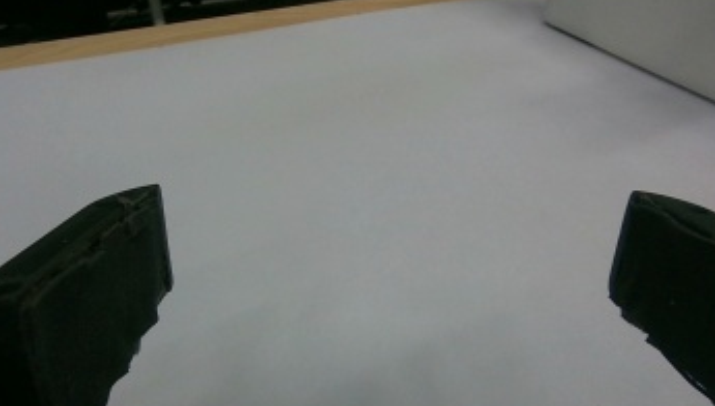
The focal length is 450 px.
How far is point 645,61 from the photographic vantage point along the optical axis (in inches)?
15.77

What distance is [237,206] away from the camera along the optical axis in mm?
244

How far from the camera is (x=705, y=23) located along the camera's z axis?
0.35 meters

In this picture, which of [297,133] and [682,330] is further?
[297,133]

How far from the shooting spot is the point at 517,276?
8.77 inches

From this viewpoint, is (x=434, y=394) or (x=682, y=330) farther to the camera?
(x=434, y=394)

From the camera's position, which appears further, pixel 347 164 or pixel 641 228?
pixel 347 164

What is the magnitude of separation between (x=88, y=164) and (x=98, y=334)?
23.1 centimetres

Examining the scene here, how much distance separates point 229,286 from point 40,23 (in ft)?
6.13

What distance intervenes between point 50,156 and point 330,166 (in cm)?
16.7

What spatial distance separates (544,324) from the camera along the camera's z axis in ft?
0.67

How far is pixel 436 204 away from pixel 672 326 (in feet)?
0.59

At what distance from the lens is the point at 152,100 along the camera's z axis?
0.32 m

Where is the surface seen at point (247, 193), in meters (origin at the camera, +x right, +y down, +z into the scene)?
(-0.062, -0.005, 0.252)

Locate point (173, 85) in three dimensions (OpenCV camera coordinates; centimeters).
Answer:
(-13.9, -8.8, 33.2)

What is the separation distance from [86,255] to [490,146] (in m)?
0.28

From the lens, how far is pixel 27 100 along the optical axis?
30.4 cm

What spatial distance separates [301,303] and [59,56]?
35.2 centimetres

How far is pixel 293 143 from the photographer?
28.9 centimetres

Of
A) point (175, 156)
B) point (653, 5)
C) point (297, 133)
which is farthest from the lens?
point (653, 5)

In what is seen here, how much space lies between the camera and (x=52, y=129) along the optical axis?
0.926 ft

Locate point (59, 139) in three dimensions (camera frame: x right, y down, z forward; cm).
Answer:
(-18.7, -4.0, 27.5)

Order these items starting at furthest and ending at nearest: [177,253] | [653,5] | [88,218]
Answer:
1. [653,5]
2. [177,253]
3. [88,218]
